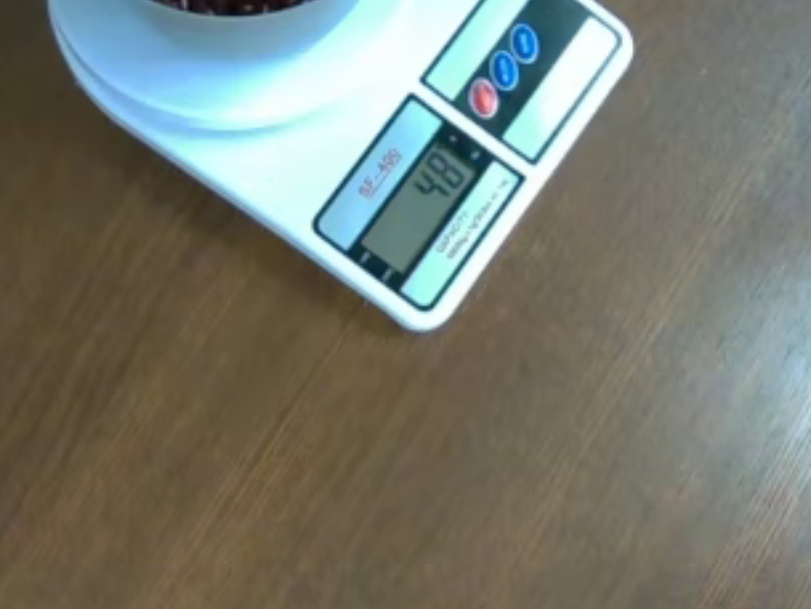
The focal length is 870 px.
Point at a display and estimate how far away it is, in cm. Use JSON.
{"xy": [437, 184], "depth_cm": 33.1}
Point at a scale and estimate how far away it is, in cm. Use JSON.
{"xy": [384, 139], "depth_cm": 33.0}
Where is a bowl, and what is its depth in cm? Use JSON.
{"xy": [296, 30], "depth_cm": 28.6}
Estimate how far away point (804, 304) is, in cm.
34.0
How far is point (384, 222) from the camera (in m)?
0.327
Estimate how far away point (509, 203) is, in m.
0.333
